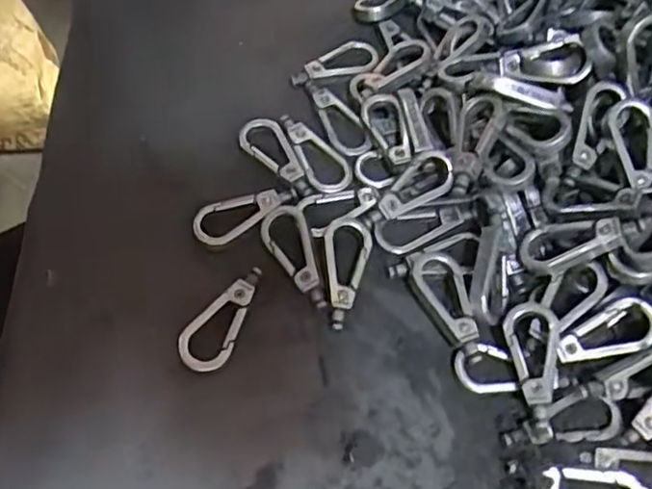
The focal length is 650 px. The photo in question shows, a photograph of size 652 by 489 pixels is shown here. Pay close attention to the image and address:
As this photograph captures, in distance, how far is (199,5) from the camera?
311 mm

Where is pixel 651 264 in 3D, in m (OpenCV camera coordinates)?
(0.096, 0.006, 0.191)

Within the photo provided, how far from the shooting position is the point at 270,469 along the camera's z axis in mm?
184

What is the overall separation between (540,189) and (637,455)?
87mm

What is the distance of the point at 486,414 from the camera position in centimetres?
19.6

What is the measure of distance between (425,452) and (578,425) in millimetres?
46

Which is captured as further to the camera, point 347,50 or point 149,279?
point 347,50

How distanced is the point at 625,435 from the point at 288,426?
99mm

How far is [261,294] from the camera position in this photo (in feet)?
0.678

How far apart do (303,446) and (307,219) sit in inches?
2.87

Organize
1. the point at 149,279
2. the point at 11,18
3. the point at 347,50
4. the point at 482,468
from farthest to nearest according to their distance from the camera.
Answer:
1. the point at 11,18
2. the point at 347,50
3. the point at 149,279
4. the point at 482,468

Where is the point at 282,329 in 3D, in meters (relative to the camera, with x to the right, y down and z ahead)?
(-0.014, 0.027, 0.203)

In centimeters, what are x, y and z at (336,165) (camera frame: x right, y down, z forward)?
(0.4, -2.8, 23.1)

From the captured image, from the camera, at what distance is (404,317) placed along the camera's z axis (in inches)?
8.28

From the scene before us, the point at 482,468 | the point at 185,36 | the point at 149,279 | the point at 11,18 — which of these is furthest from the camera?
the point at 11,18

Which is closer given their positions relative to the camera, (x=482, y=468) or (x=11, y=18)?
(x=482, y=468)

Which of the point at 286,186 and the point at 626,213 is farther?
the point at 286,186

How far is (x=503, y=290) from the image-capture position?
208mm

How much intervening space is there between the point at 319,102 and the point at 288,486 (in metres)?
0.136

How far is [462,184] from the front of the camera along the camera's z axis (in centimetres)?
21.8

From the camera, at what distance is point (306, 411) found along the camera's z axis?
19.3 centimetres

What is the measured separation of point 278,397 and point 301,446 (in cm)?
1.6

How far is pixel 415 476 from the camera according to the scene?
187 mm
